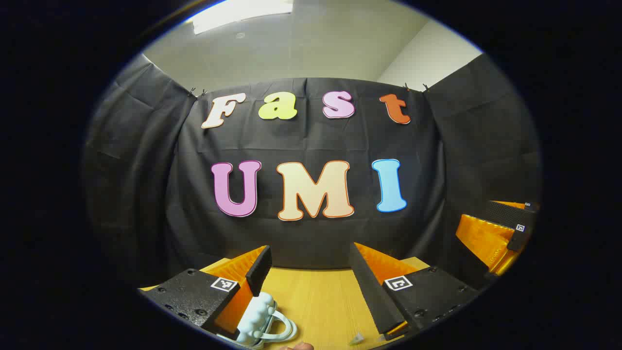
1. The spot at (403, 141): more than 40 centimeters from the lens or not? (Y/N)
Y
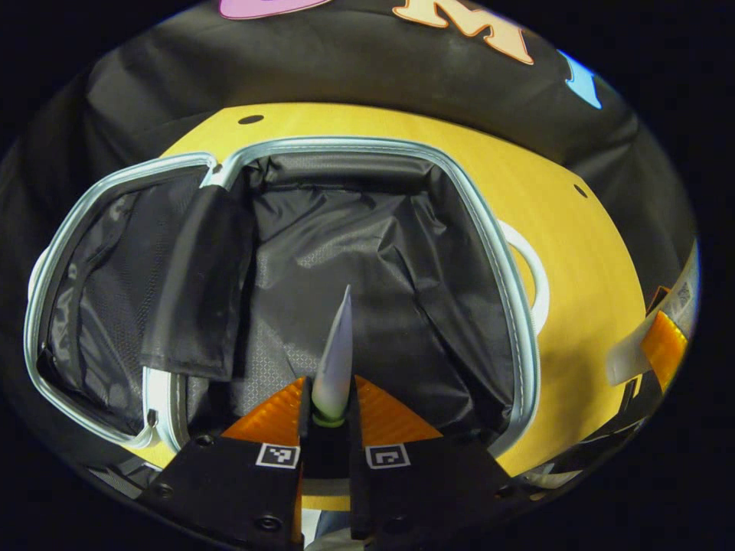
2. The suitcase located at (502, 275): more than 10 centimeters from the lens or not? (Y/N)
Y
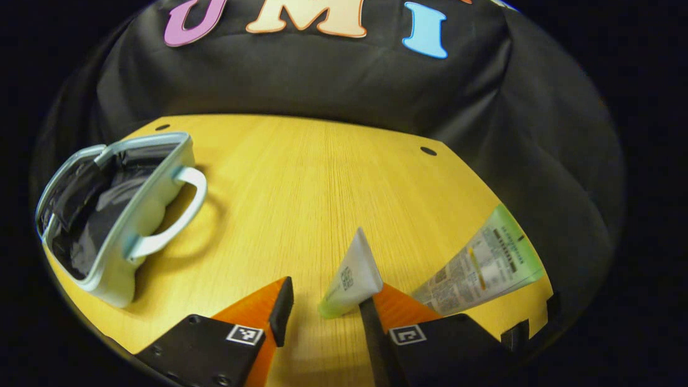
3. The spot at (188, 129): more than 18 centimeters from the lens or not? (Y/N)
Y
